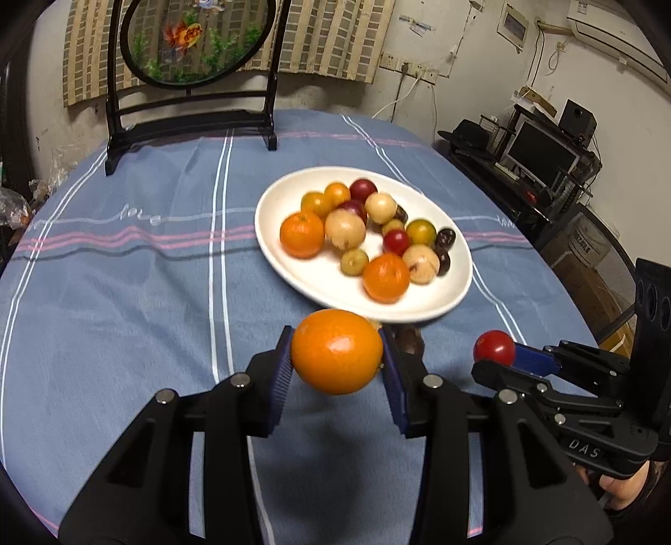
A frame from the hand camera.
I'm trying to figure out if the orange located at (336, 347) or the monitor is closer to the camera. Which?
[1] the monitor
[2] the orange
2
Determine whether the orange located at (336, 347) is wider than 2 centimeters.
[1] Yes
[2] No
1
How far is the tan round fruit located at (422, 262) from where the picture was taken?
[1] 36 centimeters
[2] 18 centimeters
[3] 25 centimeters
[4] 52 centimeters
3
Camera-to-white plate range?
[1] 13 centimeters
[2] 25 centimeters
2
Distance from the white plate located at (318, 277) to the tan round fruit located at (422, 262)?
[1] 6 centimeters
[2] 34 centimeters
[3] 11 centimeters
[4] 19 centimeters
3
